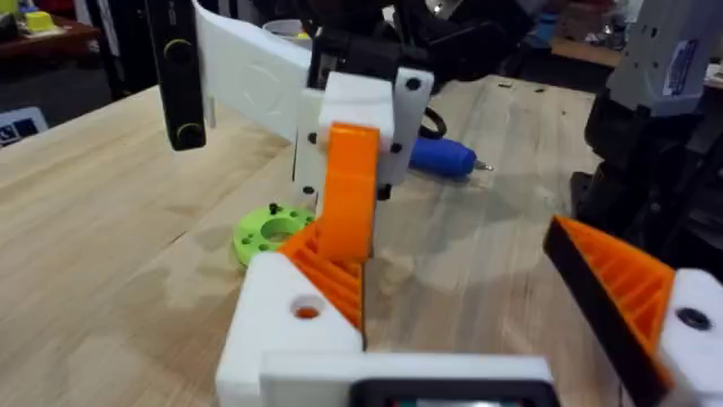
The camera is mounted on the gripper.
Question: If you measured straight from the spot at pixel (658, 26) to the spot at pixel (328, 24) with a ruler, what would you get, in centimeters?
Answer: 28.4

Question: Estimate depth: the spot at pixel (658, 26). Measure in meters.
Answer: 0.350

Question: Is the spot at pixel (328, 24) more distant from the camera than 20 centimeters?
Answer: Yes

